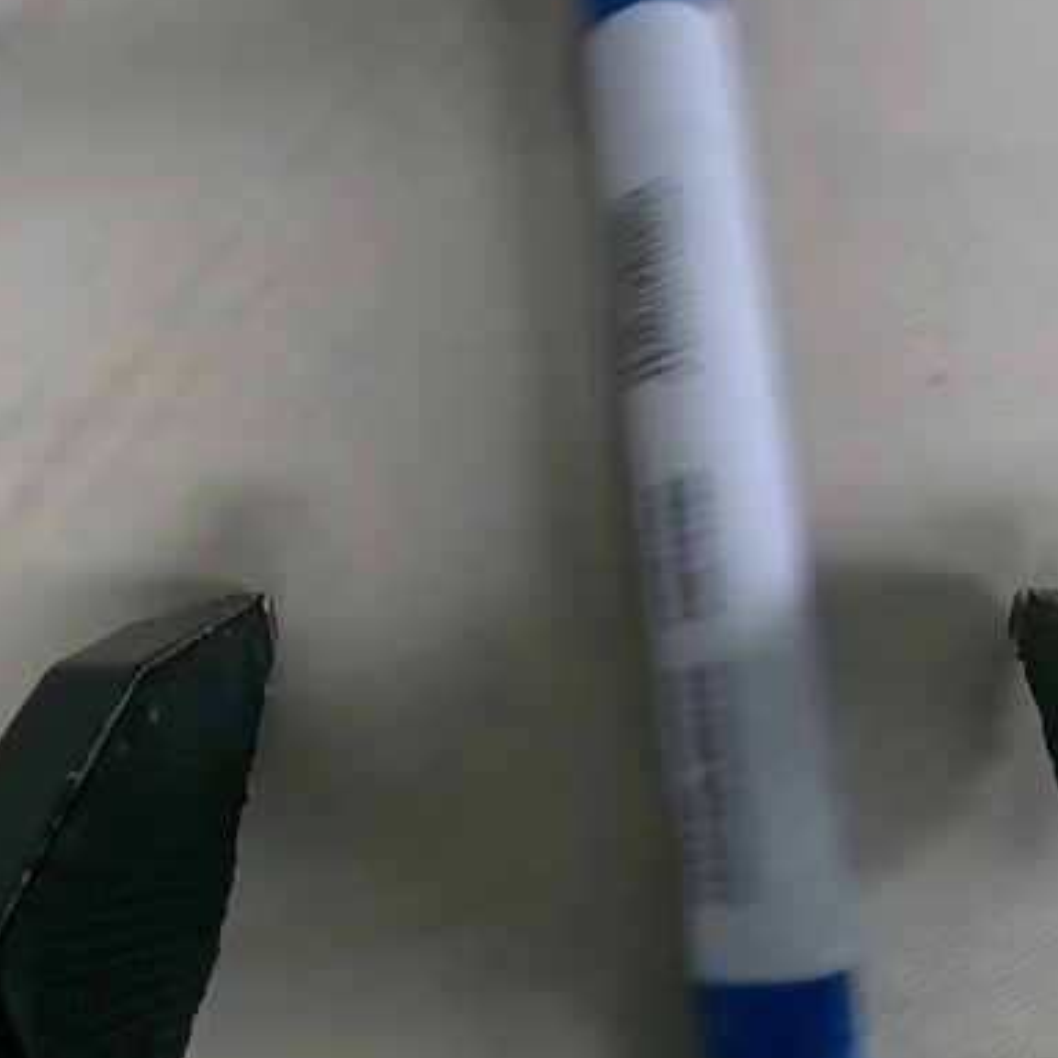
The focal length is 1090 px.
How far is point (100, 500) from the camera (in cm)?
11.0
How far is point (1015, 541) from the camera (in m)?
0.108
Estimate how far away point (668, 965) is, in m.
0.099
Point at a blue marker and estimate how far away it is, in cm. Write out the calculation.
Position in the image: (703, 557)
Edges: (640, 578), (805, 558)
Size in pixels = sqrt((805 - 640)**2 + (578 - 558)**2) = 166 px
True size ~ 1.6 cm
Distance = focal length * true size / size in pixels = 1090 * 1.6 / 166 = 10.5 cm
